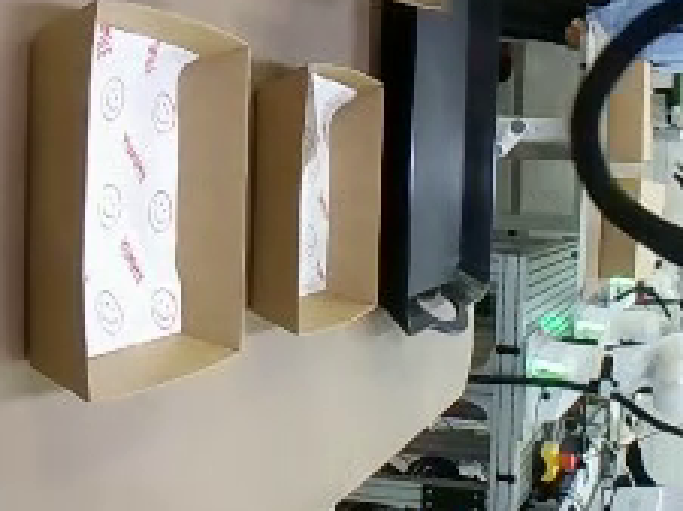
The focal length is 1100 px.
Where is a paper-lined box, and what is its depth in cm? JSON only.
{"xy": [300, 243], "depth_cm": 57.8}
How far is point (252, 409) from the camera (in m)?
0.61
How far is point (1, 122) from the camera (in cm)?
37.1
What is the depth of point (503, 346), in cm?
280.7
